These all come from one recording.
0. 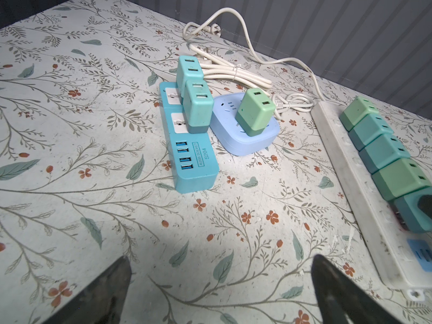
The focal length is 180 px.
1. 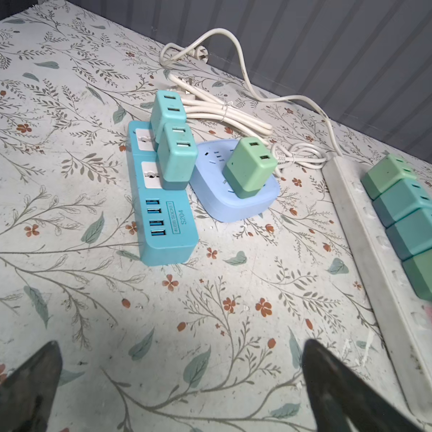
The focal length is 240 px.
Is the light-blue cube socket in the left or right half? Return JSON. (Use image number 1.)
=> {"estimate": "right"}
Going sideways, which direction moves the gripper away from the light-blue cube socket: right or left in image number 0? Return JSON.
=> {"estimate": "left"}
